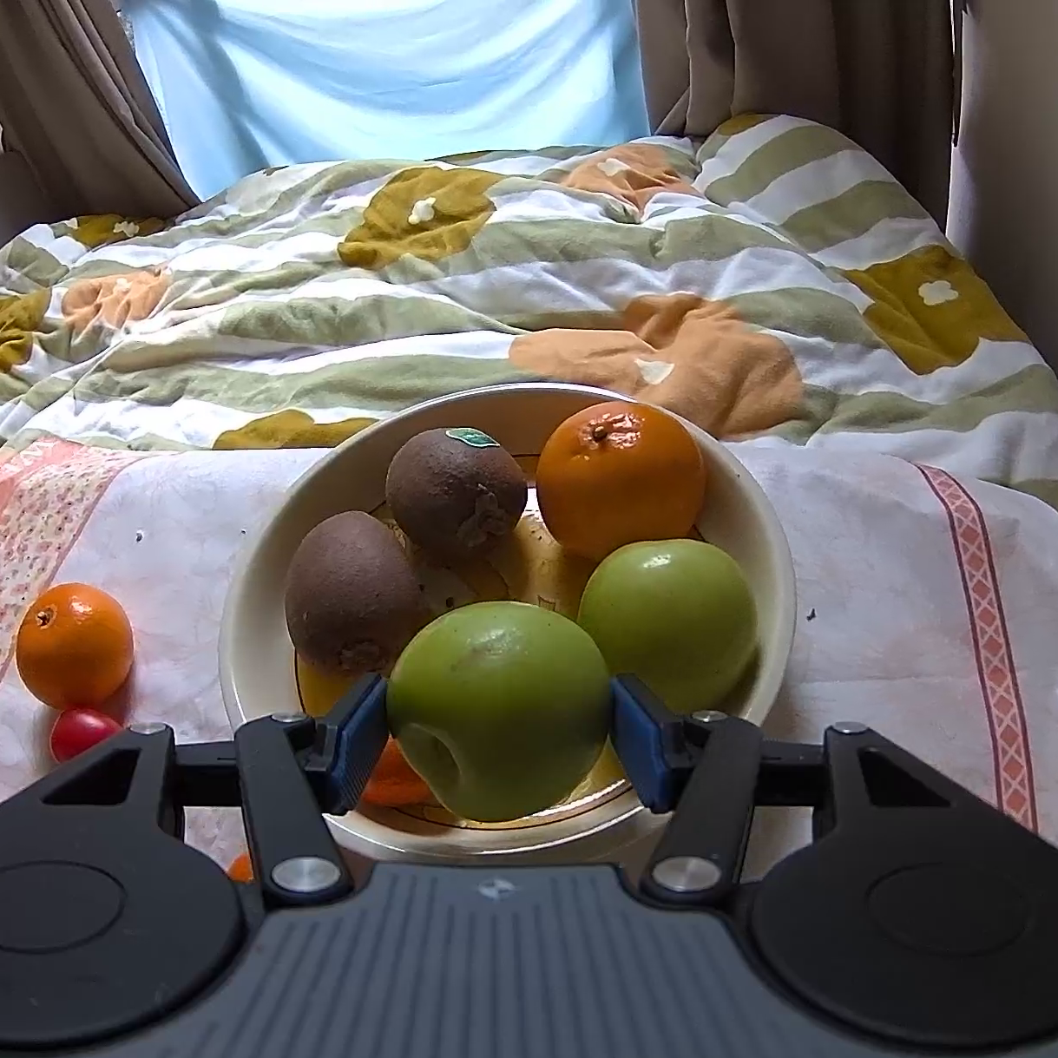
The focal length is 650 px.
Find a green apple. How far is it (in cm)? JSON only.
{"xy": [498, 708], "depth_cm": 11.4}
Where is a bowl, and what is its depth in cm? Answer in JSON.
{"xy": [775, 555], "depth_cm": 19.4}
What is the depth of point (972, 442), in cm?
41.8
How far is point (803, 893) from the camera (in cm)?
5.1
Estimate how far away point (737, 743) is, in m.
0.09
